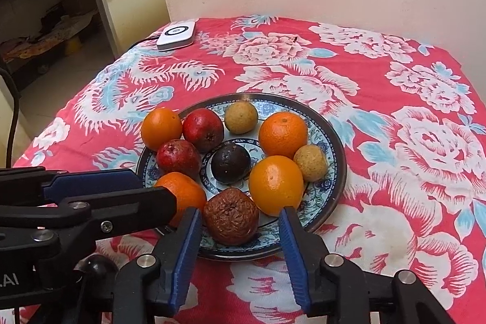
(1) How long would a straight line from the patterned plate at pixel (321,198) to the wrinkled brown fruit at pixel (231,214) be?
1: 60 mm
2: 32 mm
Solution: 1
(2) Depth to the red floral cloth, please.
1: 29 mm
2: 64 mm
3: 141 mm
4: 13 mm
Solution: 3
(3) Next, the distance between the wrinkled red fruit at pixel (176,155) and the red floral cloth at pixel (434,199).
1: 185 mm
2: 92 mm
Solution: 1
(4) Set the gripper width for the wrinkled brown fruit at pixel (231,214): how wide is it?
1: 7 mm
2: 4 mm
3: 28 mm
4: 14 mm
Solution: 3
